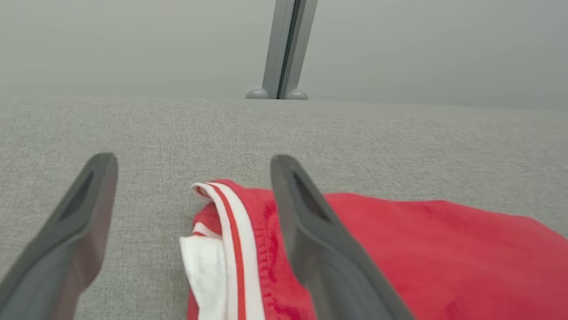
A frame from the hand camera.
Please tell me the depth of the surface at <413, 290> as seen from the camera. Use cm. Leave out the unit. Answer: 19.5
Estimate the distance between the camera and the surface at <242, 172>. Use cm. Leave out the unit. Answer: 29.2
What's the distance to the surface at <236, 277> from the camera position? Use cm. Leave out the unit. Answer: 17.6
Find the depth of the surface at <150, 140>. Use cm. Leave out the unit. Answer: 31.2
